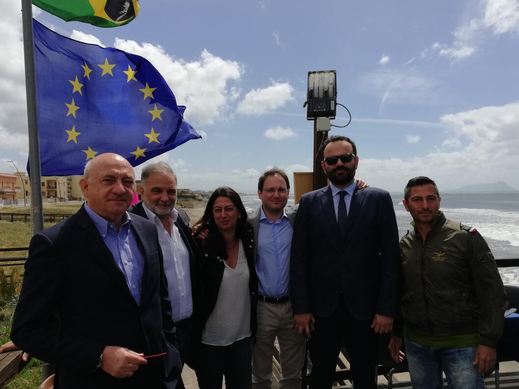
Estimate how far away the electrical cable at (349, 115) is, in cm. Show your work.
Opposite edges: (343, 104), (337, 128)
Physical span ≈ 19.5 cm
Span in the image = √((343 − 337)² + (128 − 104)²) = 25 px
Focal length ≈ 460 px
Distance = focal length × physical span / span in the image = 460 × 19.5 / 25 = 358.8 cm
